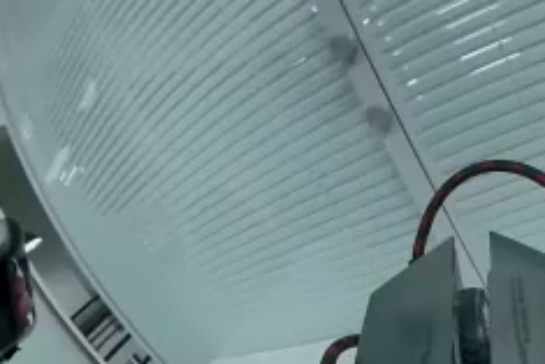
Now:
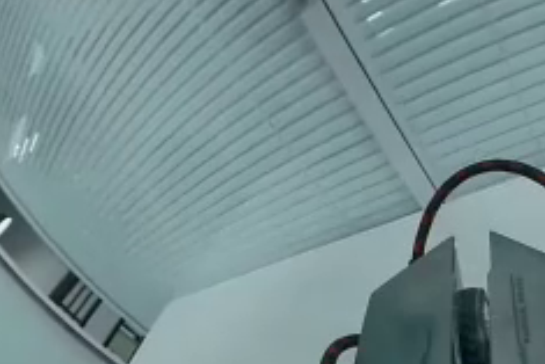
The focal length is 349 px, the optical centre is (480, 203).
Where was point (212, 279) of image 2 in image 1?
[264, 345]
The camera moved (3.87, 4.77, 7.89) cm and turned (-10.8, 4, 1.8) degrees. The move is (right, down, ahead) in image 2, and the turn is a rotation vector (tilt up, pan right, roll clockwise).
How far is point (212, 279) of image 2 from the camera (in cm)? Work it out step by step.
Same point in image 1: (264, 345)
Lens distortion: too large to triangulate
Depth by eye ≈ 64.6 cm
